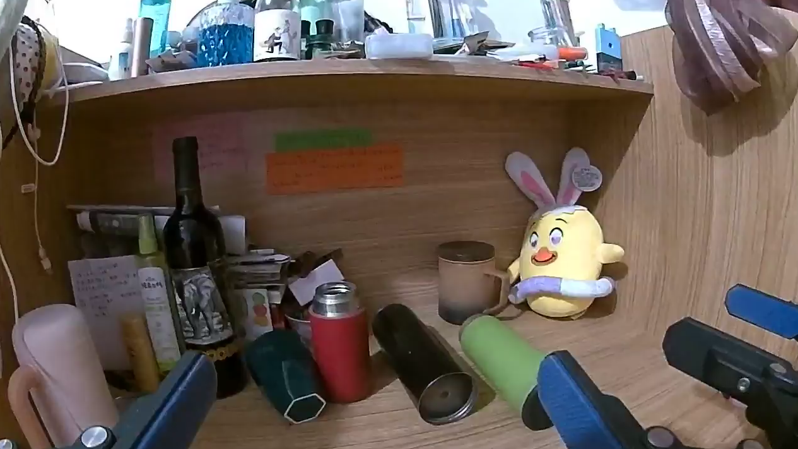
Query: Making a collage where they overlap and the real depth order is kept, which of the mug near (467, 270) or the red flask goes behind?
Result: the mug
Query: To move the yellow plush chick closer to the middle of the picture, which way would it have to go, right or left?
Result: left
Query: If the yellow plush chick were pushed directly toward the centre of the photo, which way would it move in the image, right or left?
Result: left
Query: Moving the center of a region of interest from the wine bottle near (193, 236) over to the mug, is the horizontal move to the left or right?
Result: right
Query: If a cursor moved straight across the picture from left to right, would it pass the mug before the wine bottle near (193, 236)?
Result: no
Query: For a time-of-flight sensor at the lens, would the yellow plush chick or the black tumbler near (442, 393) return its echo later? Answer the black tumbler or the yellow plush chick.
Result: the yellow plush chick
